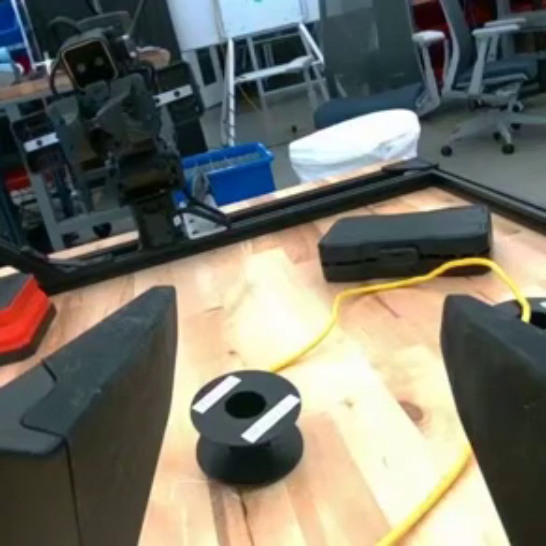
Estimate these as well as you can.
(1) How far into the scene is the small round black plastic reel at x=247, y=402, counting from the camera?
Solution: 37.9 cm
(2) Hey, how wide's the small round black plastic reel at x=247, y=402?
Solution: 5.7 cm
